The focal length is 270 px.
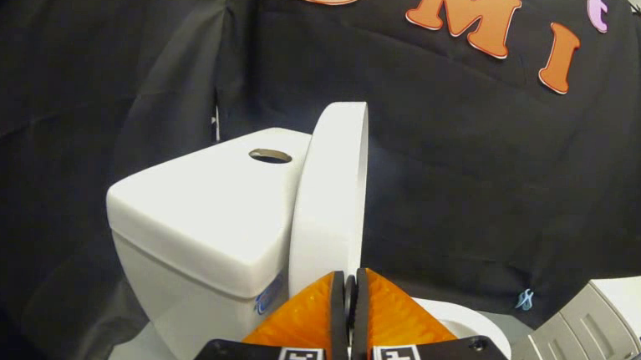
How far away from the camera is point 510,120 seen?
824 mm

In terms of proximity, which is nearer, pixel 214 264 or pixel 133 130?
pixel 214 264

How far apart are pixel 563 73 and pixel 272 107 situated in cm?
125.3

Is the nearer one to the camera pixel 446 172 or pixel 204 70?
pixel 204 70

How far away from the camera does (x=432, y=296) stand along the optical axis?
124.8cm

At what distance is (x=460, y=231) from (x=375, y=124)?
663 millimetres

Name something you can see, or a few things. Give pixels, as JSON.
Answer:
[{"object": "round flush button", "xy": [270, 155]}, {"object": "seat", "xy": [471, 321]}, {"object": "tank", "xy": [200, 222]}]

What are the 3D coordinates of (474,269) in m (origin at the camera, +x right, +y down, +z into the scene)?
(0.759, 0.543, 1.134)

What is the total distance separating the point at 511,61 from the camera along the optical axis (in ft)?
2.366

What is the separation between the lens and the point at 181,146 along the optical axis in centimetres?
89.6

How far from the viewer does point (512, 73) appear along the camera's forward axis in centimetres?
74.1

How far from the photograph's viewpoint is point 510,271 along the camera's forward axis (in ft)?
3.549

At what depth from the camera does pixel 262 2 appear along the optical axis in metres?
0.830

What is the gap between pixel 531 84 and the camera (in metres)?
0.737

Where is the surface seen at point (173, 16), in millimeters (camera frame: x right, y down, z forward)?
(-499, -578, 602)

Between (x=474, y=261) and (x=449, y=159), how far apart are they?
63.7 cm

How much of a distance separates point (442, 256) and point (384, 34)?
113.0 cm
